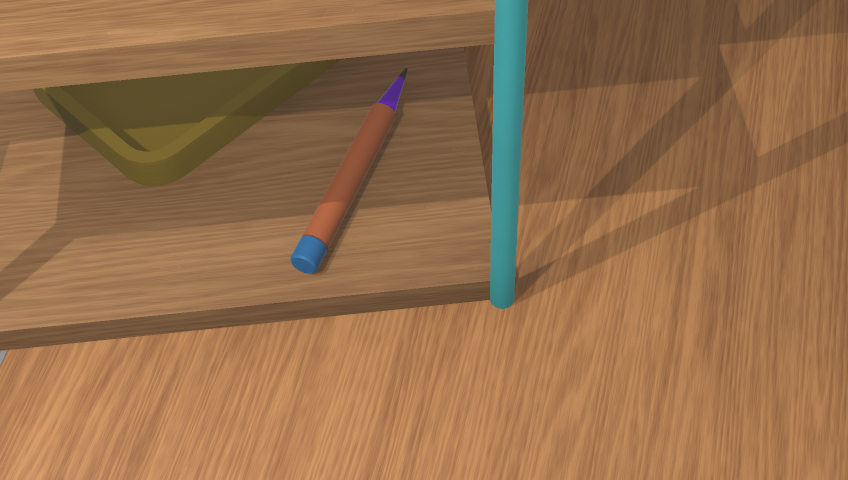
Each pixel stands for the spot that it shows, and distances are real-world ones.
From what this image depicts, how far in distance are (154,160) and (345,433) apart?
0.548 ft

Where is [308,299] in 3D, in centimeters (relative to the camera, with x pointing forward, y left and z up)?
(55.9, 5.4, -2.8)

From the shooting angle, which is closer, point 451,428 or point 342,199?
point 451,428

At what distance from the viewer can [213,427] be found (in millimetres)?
541

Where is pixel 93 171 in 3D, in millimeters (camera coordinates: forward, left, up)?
(610, 168, 35)

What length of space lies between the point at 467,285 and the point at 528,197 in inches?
2.84

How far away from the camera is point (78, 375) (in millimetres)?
559

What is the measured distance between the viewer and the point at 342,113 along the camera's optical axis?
627mm

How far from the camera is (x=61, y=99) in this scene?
614mm

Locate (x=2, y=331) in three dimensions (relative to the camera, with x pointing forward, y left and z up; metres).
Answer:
(0.555, 0.196, -0.042)

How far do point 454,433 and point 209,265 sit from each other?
14.3 centimetres

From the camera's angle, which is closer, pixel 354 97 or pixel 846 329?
pixel 846 329

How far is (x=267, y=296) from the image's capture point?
22.10 inches

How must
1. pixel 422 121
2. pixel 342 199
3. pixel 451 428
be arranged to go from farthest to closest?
pixel 422 121
pixel 342 199
pixel 451 428

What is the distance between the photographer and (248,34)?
0.420 m

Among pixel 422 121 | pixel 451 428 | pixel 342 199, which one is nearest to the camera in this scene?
pixel 451 428

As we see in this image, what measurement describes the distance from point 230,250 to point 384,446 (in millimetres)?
124

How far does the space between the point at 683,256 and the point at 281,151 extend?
0.209 meters

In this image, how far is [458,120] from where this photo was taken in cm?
62.1

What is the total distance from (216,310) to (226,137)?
0.101 m

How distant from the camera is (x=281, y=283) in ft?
1.854

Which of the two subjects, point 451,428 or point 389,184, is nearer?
point 451,428

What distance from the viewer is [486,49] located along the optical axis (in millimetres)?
673
